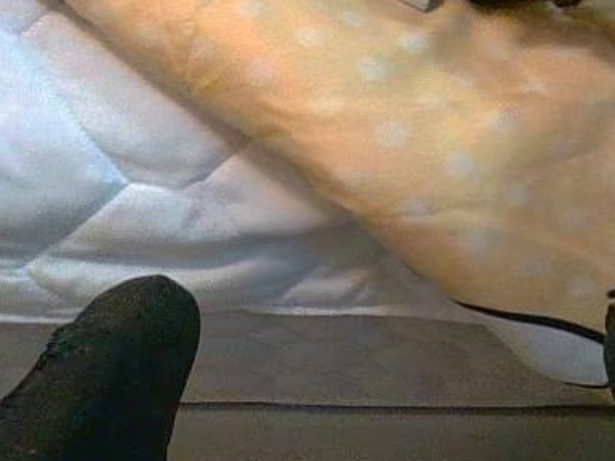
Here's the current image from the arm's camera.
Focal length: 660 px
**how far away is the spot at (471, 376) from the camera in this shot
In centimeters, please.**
The depth is 44.8cm.

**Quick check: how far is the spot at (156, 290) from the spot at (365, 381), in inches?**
About 15.4in.

